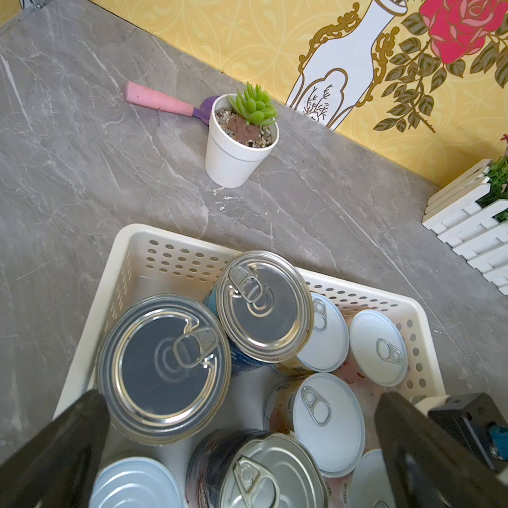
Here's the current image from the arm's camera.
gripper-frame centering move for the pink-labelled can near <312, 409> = 6.7 cm right and 14.7 cm down.
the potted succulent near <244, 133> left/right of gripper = Right.
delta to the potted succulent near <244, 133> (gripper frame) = 1.0 cm right, 4.5 cm up and 31.9 cm forward.
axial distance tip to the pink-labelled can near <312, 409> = 10.1 cm.
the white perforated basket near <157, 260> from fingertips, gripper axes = 8.1 cm left, 5.3 cm down and 18.8 cm forward.
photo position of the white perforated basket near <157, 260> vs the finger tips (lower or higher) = Higher.
